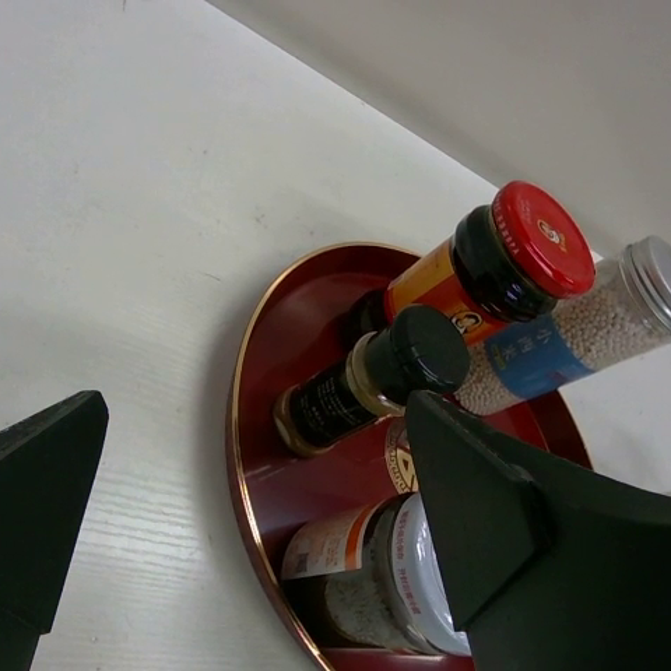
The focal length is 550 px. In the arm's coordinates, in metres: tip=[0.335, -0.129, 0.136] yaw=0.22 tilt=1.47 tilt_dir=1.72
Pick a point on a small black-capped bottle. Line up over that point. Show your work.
Small black-capped bottle: at (415, 355)
Going straight down, the gripper lands at: (110, 509)
Gap right in the image ≈ 0.081 m
Gap up in the image ≈ 0.046 m
Image right, in the arm's axes = (cos(yaw), sin(yaw)) = (cos(0.22), sin(0.22)) = (0.976, 0.218)
Image up, in the arm's axes = (-sin(yaw), cos(yaw)) = (-0.218, 0.976)
Move = gap right · image right + gap up · image up = 0.081 · (0.976, 0.218) + 0.046 · (-0.218, 0.976) = (0.069, 0.063) m
Target = tip + move = (0.335, -0.129) + (0.069, 0.063) = (0.404, -0.066) m
Length of the move = √(0.069² + 0.063²) = 0.093 m
Lined up before moving (within 0.02 m)? 0.093 ≥ 0.02, so no
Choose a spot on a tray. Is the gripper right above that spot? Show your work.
Tray: at (283, 489)
Going straight down, the gripper lands at: (110, 509)
Gap right in the image ≈ 0.087 m
Gap up in the image ≈ 0.022 m
Image right, in the arm's axes = (cos(yaw), sin(yaw)) = (cos(0.22), sin(0.22)) = (0.976, 0.218)
Image up, in the arm's axes = (-sin(yaw), cos(yaw)) = (-0.218, 0.976)
Move = gap right · image right + gap up · image up = 0.087 · (0.976, 0.218) + 0.022 · (-0.218, 0.976) = (0.080, 0.040) m
Target = tip + move = (0.335, -0.129) + (0.080, 0.040) = (0.415, -0.089) m
Length of the move = √(0.080² + 0.040²) = 0.089 m
Lined up (within 0.02 m)? 0.089 ≥ 0.02, so no
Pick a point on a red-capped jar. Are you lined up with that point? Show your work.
Red-capped jar: at (515, 257)
Going straight down, the gripper lands at: (110, 509)
Gap right in the image ≈ 0.131 m
Gap up in the image ≈ 0.103 m
Image right, in the arm's axes = (cos(yaw), sin(yaw)) = (cos(0.22), sin(0.22)) = (0.976, 0.218)
Image up, in the arm's axes = (-sin(yaw), cos(yaw)) = (-0.218, 0.976)
Move = gap right · image right + gap up · image up = 0.131 · (0.976, 0.218) + 0.103 · (-0.218, 0.976) = (0.105, 0.129) m
Target = tip + move = (0.335, -0.129) + (0.105, 0.129) = (0.440, 0.000) m
Length of the move = √(0.105² + 0.129²) = 0.166 m
Lined up (within 0.02 m)? 0.166 ≥ 0.02, so no
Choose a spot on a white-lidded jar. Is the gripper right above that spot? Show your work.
White-lidded jar: at (646, 301)
Going straight down, the gripper lands at: (110, 509)
Gap right in the image ≈ 0.223 m
Gap up in the image ≈ 0.106 m
Image right, in the arm's axes = (cos(yaw), sin(yaw)) = (cos(0.22), sin(0.22)) = (0.976, 0.218)
Image up, in the arm's axes = (-sin(yaw), cos(yaw)) = (-0.218, 0.976)
Move = gap right · image right + gap up · image up = 0.223 · (0.976, 0.218) + 0.106 · (-0.218, 0.976) = (0.195, 0.152) m
Target = tip + move = (0.335, -0.129) + (0.195, 0.152) = (0.530, 0.023) m
Length of the move = √(0.195² + 0.152²) = 0.247 m
Lined up (within 0.02 m)? 0.247 ≥ 0.02, so no
